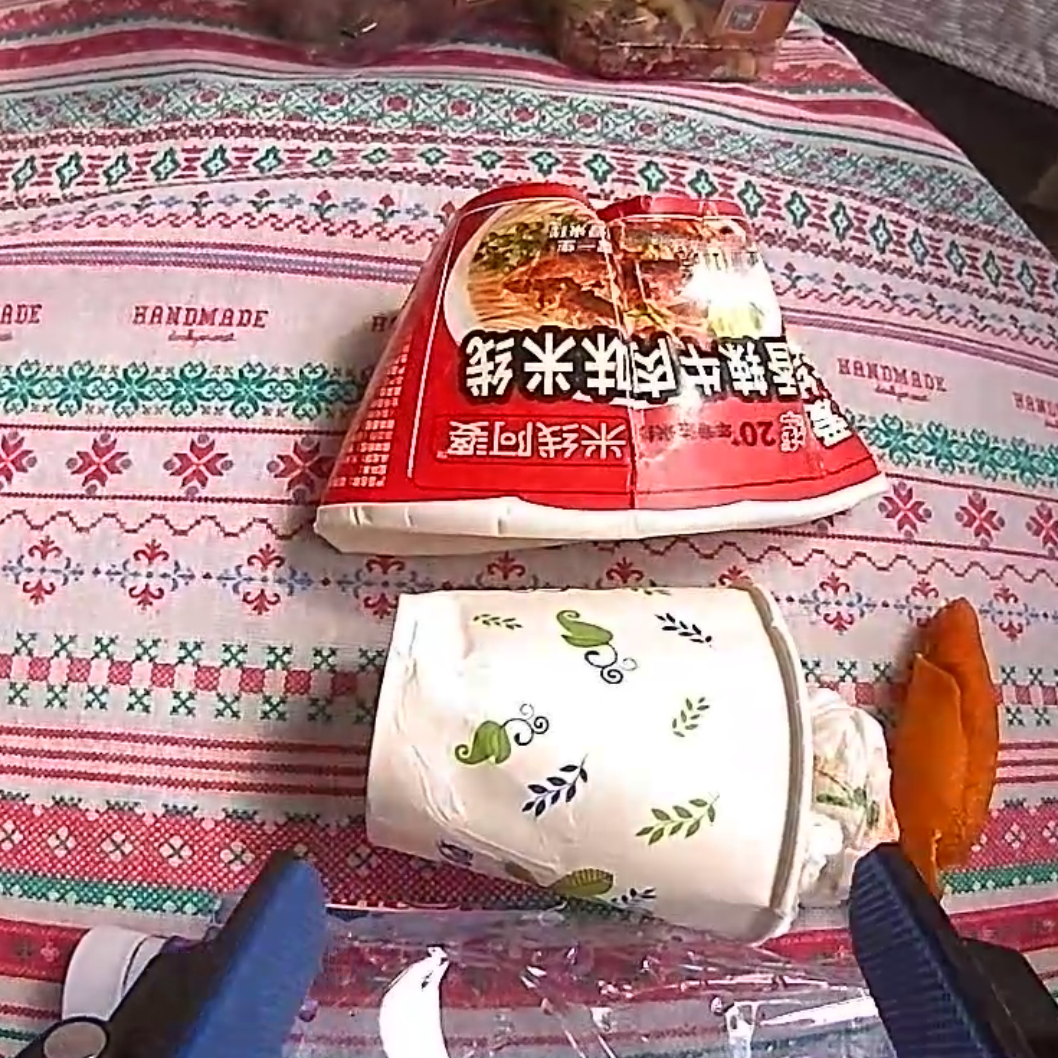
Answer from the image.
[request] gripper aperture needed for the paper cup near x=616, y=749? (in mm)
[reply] ~80 mm.
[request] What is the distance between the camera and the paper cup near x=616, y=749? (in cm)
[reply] ~15.8 cm.
